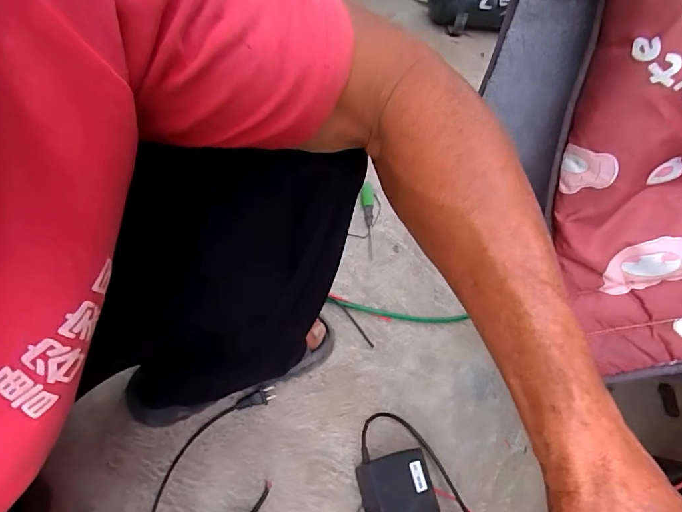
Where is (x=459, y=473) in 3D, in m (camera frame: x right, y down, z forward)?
(0.178, 0.322, 0.635)

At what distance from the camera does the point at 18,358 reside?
0.206 m

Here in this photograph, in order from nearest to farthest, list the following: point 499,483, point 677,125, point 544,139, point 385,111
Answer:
point 385,111, point 677,125, point 544,139, point 499,483

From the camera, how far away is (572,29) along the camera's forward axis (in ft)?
1.340

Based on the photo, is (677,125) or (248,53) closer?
(248,53)

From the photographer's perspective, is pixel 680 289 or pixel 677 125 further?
pixel 680 289

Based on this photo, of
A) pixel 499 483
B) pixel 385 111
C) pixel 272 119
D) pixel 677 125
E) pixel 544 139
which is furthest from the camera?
pixel 499 483

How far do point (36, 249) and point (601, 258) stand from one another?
0.462 meters

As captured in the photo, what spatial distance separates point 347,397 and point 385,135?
49.0 cm

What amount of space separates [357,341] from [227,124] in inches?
21.31

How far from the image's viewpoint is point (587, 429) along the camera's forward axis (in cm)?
18.6

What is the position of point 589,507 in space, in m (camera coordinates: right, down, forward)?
(0.104, 0.105, 0.175)

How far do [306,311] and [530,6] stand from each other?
0.366 m

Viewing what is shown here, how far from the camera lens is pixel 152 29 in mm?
181

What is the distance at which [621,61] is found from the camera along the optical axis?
336mm

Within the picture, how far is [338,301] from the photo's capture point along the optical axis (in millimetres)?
745

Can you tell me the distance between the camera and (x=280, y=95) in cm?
21.5

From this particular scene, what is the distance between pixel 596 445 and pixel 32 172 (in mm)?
254

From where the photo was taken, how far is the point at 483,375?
0.737 metres

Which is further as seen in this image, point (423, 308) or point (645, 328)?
point (423, 308)

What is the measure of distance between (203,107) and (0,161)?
0.260ft

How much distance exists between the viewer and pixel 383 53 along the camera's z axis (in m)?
0.252

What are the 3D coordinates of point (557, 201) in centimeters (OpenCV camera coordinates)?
(21.9, -5.5, 42.4)
